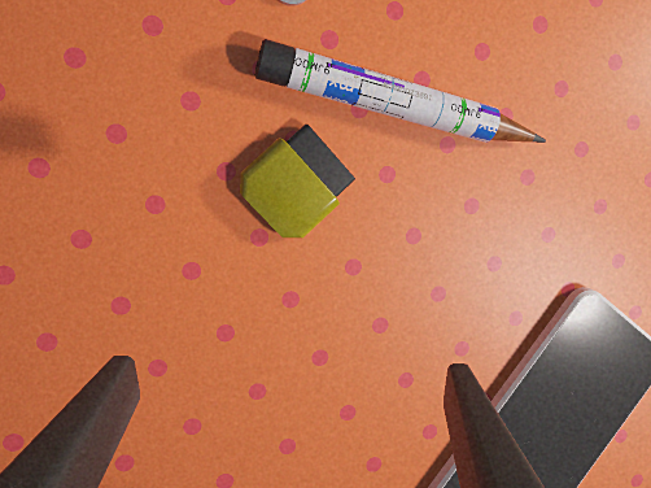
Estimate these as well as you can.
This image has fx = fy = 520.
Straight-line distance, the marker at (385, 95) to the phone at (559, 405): 18.1 centimetres.
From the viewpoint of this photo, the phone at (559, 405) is 26.8 centimetres away.
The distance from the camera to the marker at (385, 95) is 21.1 centimetres.
